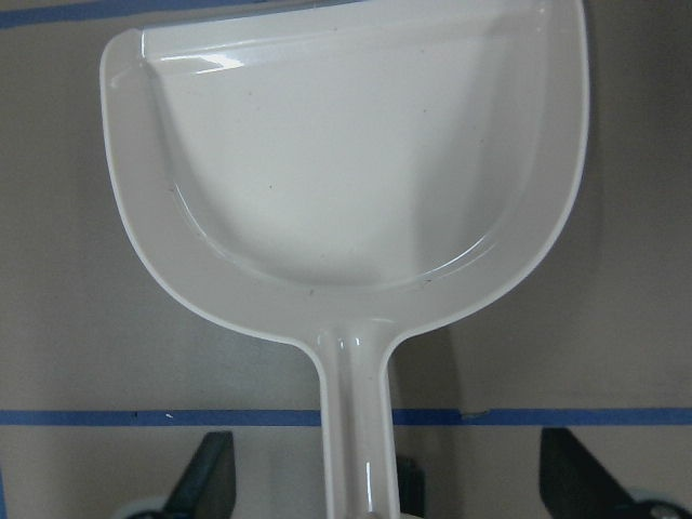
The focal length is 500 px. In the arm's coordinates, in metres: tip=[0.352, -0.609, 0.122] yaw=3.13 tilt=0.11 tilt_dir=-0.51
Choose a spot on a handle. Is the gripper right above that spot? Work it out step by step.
Handle: at (351, 359)
Going straight down, the gripper lands at: (389, 388)
Offset right in the picture: about -0.016 m
Offset up in the picture: about 0.013 m
Picture right, in the arm's axes = (cos(yaw), sin(yaw)) = (cos(3.13), sin(3.13)) = (-1.000, 0.012)
Picture up, in the arm's axes = (-sin(yaw), cos(yaw)) = (-0.012, -1.000)
Move = offset right * picture right + offset up * picture up = -0.016 * (-1.000, 0.012) + 0.013 * (-0.012, -1.000) = (0.016, -0.013) m
New position = tip + move = (0.352, -0.609) + (0.016, -0.013) = (0.368, -0.622) m
Length of the move = sqrt(0.016^2 + (-0.013)^2) = 0.021 m
Lined up (within 0.02 m)? 0.021 >= 0.02, so no
